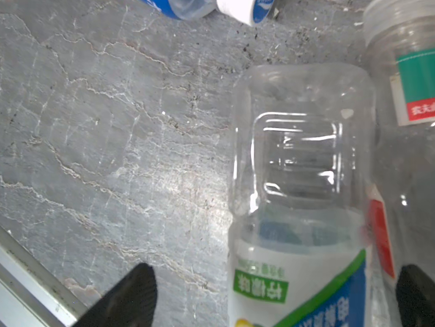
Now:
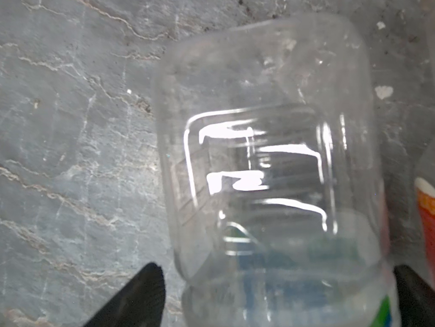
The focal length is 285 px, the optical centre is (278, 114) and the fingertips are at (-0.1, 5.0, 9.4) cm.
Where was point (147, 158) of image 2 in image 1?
[174, 162]
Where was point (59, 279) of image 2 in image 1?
[105, 255]
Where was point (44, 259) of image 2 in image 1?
[94, 239]
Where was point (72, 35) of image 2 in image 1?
[126, 73]
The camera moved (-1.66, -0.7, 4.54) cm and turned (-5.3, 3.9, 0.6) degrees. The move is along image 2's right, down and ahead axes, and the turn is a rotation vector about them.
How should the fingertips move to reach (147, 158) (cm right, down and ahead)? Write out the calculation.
In image 1: (174, 162)
Lens distortion: small
Without the rotation = (174, 162) rotated by (5.3, -3.9, -0.6) degrees = (153, 137)
Parallax in y = 137 − 158 = -21 px
Pixels from centre = 137 − 114 = 23 px
Depth = (focal length × move down − pixels from centre × move ahead) ÷ parallax = (285 × (-0.7) − 23 × 4.54) ÷ (-21) = (-199.5 − 104.42) ÷ (-21) = -303.92 ÷ (-21) = 14.5 cm
Right of the camera ≈ -6.6 cm
Down from the camera ≈ 2.1 cm
From the fingertips = (right, down, depth) − fingertips = (-6.6, 2.1, 14.5) − (-0.1, 5.0, 9.4) = (-6.5, -2.9, 5.1) cm
Would closing now pinch that exact spot? no
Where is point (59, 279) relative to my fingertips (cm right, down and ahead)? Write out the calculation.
In image 1: (105, 255)
Lens distortion: small
Without the rotation = (105, 255) rotated by (5.3, -3.9, -0.6) degrees = (87, 231)
Parallax in y = 231 − 279 = -48 px
Pixels from centre = 231 − 114 = 117 px
Depth = (focal length × move down − pixels from centre × move ahead) ÷ parallax = (285 × (-0.7) − 117 × 4.54) ÷ (-48) = (-199.5 − 531.18) ÷ (-48) = -730.68 ÷ (-48) = 15.2 cm
Right of the camera ≈ -11.7 cm
Down from the camera ≈ 8.3 cm
From the fingertips = (right, down, depth) − fingertips = (-11.7, 8.3, 15.2) − (-0.1, 5.0, 9.4) = (-11.6, 3.3, 5.8) cm
Would closing now pinch that exact spot? no
